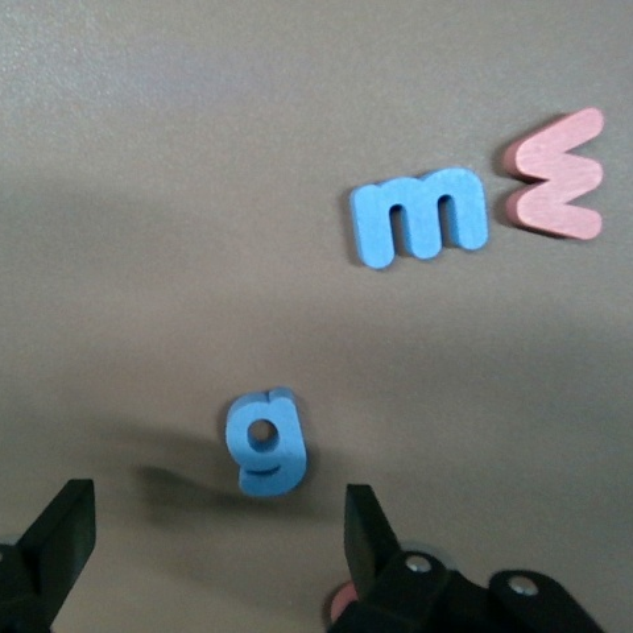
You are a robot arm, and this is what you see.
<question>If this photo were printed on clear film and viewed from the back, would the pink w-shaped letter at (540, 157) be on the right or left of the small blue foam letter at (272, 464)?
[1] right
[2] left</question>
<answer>2</answer>
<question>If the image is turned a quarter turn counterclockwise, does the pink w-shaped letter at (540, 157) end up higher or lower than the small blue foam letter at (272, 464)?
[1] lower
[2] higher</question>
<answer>2</answer>
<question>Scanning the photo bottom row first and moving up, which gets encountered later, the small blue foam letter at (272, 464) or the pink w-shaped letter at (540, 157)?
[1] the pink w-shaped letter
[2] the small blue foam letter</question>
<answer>1</answer>
